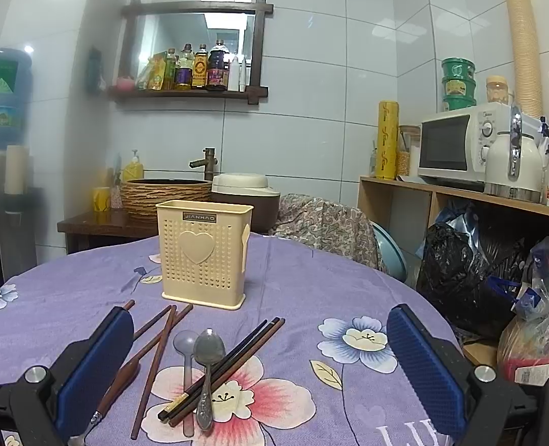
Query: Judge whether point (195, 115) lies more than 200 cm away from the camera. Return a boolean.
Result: False
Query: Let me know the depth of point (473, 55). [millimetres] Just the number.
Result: 1110
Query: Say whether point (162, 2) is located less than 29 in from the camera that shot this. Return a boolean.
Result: False
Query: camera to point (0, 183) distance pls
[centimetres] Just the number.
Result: 74.7
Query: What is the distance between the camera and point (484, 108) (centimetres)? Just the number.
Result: 73.9
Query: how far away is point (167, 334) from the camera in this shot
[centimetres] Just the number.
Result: 36.5
